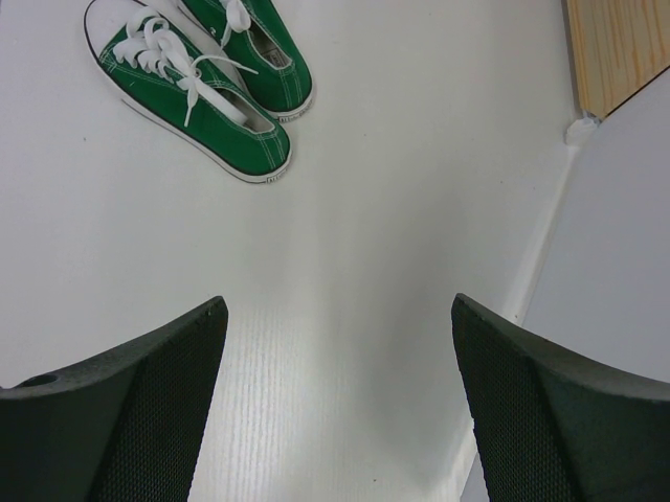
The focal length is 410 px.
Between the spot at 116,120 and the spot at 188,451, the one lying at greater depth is the spot at 116,120.
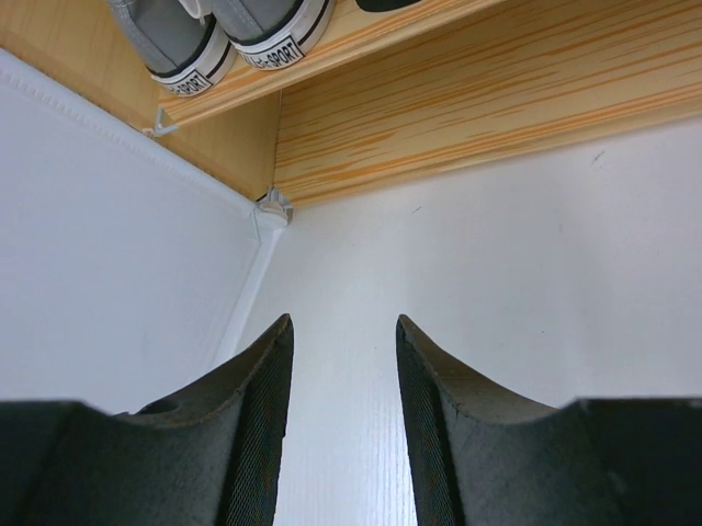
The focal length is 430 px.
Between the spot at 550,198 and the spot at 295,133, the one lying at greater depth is the spot at 295,133.
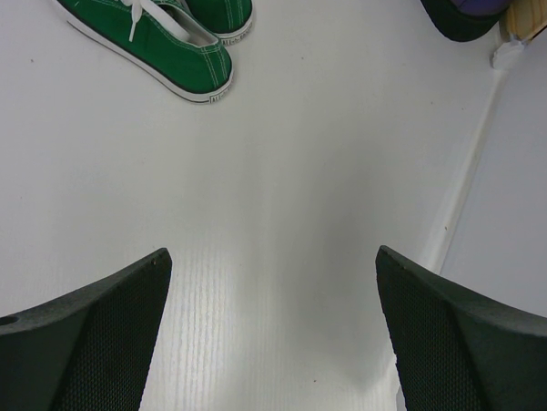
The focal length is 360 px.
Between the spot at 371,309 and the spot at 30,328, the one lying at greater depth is the spot at 371,309.
